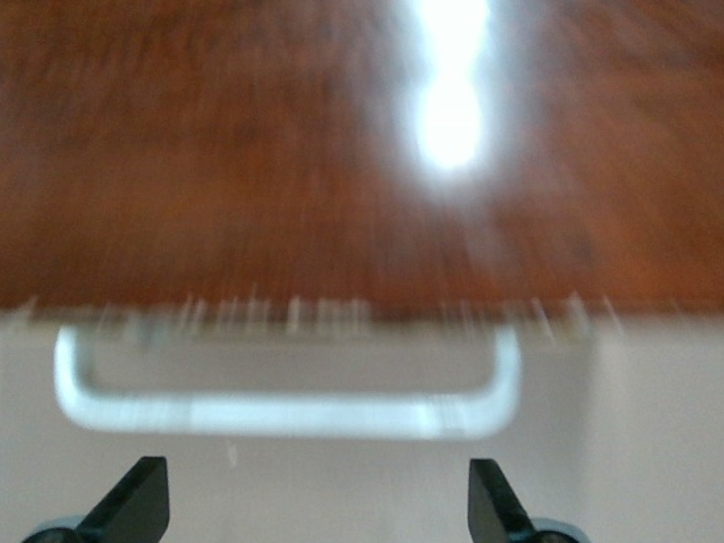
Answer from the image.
Q1. Tell which is farther away: the spot at pixel (62, 289) or the spot at pixel (618, 377).
A1. spot at pixel (618, 377)

Q2. Tell which is farther away: the spot at pixel (485, 197) or the spot at pixel (445, 437).
A2. spot at pixel (445, 437)

Q3. From the camera, how far is the spot at pixel (626, 243)? [metres]
A3. 0.126

Q4. Estimate the distance between the camera and the spot at pixel (123, 537). [metres]
A4. 0.118

Q5. How long would a straight line from the spot at pixel (123, 537) to the spot at pixel (485, 197) be? [metres]
A5. 0.120

Q6. What's the distance from my viewpoint to the spot at pixel (172, 93)? [metres]
A6. 0.135

Q7. Tell me the distance between the spot at pixel (618, 377) and the spot at pixel (62, 289). [metres]
A7. 0.319

